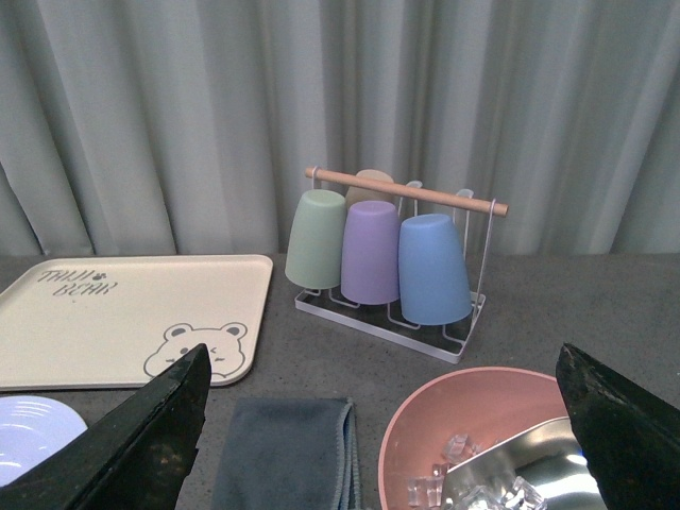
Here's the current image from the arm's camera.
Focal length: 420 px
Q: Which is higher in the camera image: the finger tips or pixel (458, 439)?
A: The finger tips.
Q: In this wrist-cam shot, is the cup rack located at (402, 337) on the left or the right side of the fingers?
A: Right.
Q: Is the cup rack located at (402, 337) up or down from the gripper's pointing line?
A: Down.
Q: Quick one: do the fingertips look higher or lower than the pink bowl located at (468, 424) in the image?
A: Higher.
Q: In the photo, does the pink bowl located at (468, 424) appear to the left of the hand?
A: No.
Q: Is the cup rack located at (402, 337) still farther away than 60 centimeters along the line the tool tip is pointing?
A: No.
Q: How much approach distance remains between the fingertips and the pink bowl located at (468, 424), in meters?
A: Approximately 0.159 meters.
